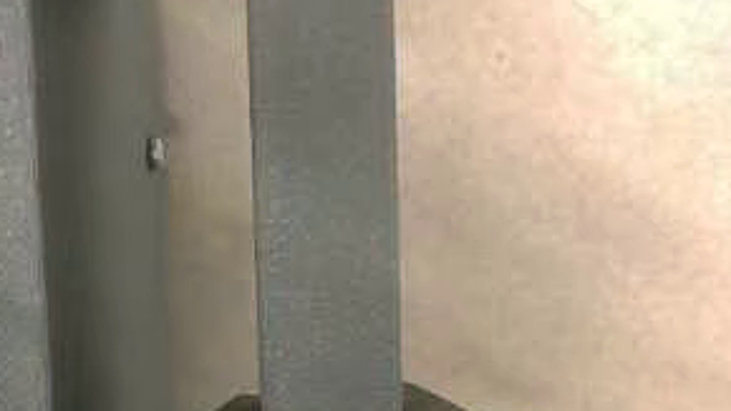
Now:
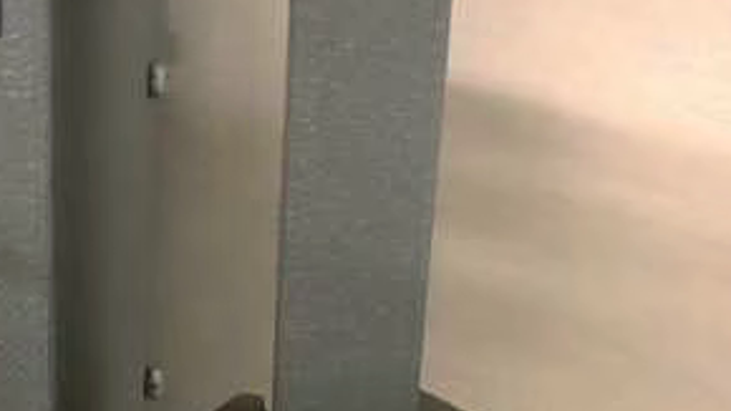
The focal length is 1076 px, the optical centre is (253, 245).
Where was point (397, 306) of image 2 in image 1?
moved
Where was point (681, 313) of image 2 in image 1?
out of view
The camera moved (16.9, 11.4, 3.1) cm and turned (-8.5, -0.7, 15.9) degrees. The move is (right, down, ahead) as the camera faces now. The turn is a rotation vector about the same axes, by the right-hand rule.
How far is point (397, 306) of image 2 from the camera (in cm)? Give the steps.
In image 1: it moved, so can't triangulate
Depth by eye: about 10.9 cm
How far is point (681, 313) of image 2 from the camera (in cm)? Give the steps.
In image 1: out of view, so can't triangulate
Depth by eye: about 20.1 cm
